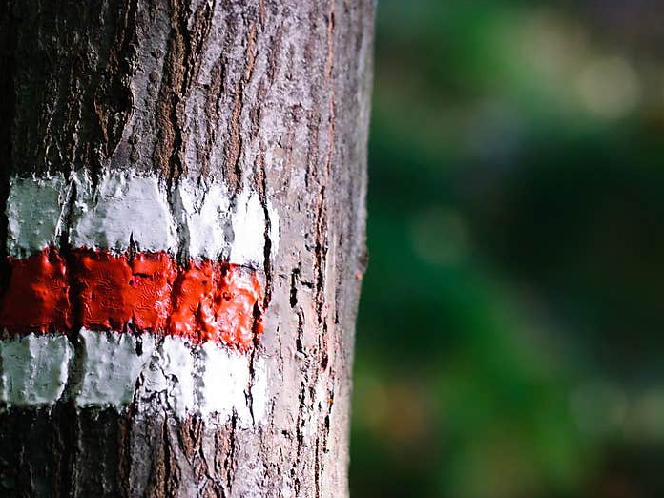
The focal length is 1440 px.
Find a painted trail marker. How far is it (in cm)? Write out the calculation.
Pixel: (134, 297)
Opposite edges: (7, 276), (262, 320)
Size in pixels = sqrt((262 - 7)^2 + (320 - 276)^2) = 259 px
True size: about 10.2 cm
Distance from the camera = focal length * true size / size in pixels = 1440 * 10.2 / 259 = 56.7 cm
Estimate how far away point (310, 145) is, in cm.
61.0
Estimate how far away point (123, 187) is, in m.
0.57
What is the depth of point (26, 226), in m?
0.57
